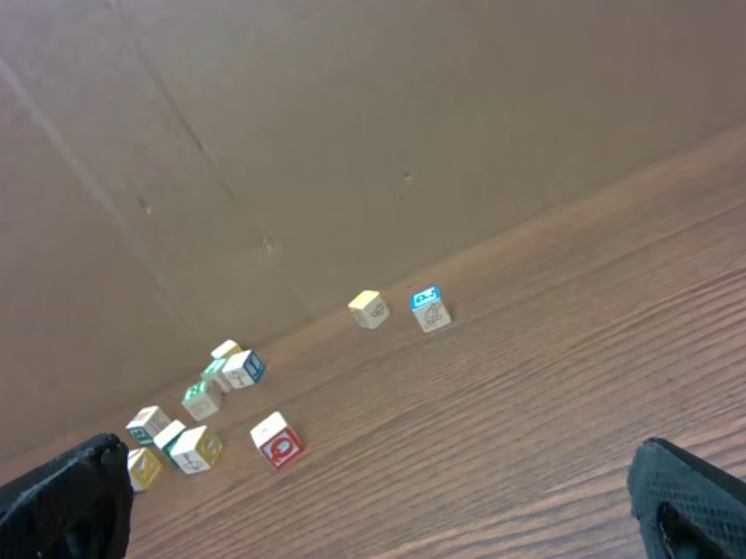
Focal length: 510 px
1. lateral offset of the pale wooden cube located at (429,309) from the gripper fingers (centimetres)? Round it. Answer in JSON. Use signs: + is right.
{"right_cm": 3}
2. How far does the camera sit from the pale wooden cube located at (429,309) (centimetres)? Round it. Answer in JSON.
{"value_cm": 49}
